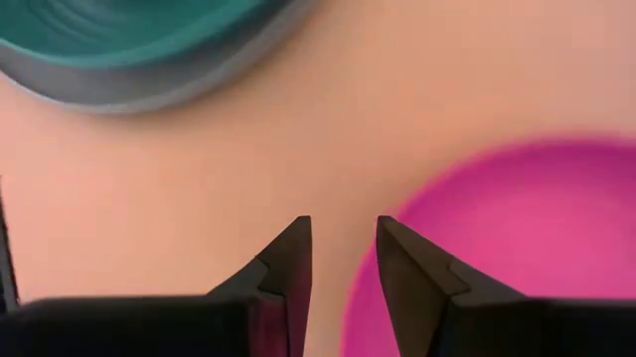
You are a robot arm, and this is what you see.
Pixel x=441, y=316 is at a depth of 0.067 meters.
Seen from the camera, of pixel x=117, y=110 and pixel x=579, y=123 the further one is pixel x=117, y=110.
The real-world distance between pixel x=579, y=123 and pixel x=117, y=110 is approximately 0.239 meters.
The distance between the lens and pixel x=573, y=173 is 0.153 meters.
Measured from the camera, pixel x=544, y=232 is 0.154 meters away.
